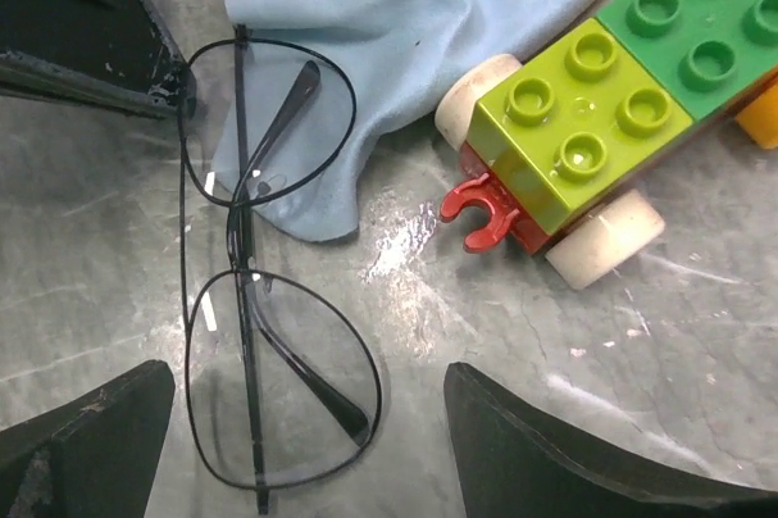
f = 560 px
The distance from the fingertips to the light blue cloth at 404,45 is 9.8 cm.
